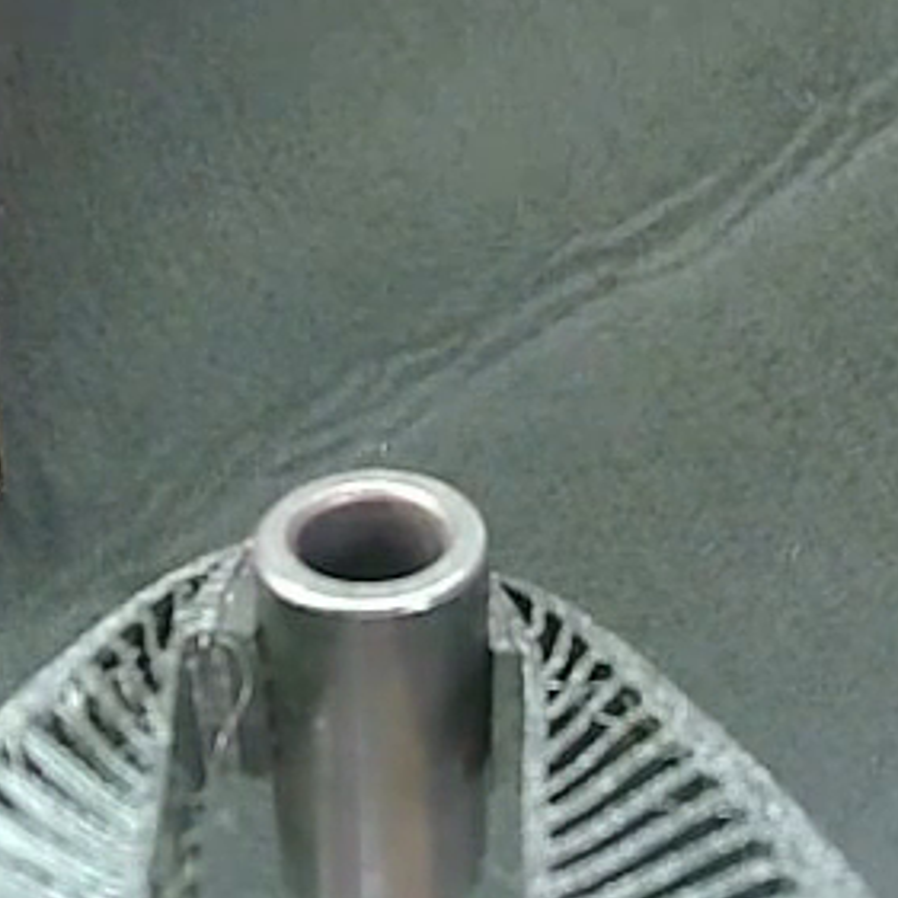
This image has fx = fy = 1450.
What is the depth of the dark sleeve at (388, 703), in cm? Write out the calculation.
Physical size: about 2.2 cm
Edge pixels: (238, 703), (493, 703)
Size in the image = 493 - 238 = 255 px
Distance = focal length * physical size / size in the image = 1450 * 2.2 / 255 = 12.5 cm
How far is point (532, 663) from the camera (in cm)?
11.7
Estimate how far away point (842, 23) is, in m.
0.35
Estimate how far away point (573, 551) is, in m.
0.32
